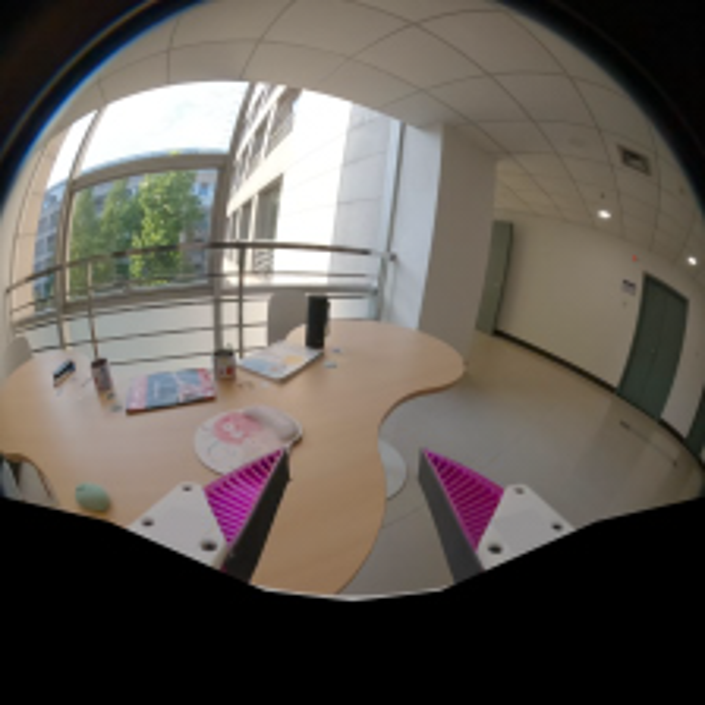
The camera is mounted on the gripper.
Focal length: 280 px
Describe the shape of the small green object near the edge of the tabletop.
It is a smooth, rounded oval, a bit like an egg.
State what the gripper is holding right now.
Nothing, the jaws are empty.
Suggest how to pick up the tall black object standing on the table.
Grip its sides and keep it upright.
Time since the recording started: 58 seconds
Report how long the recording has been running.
58 seconds
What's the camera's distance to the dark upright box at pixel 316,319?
1075 mm
